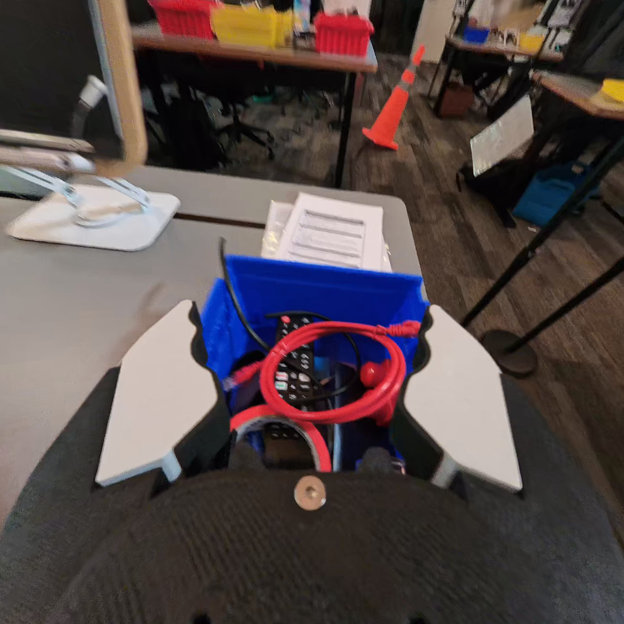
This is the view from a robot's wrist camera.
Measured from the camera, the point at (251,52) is 1.21 m away.
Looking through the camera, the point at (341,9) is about 1.45 m away.
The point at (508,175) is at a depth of 1.97 m.
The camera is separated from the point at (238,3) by 1.58 m.
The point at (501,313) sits 1.38 m from the camera.
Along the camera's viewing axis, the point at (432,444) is 0.06 m out.
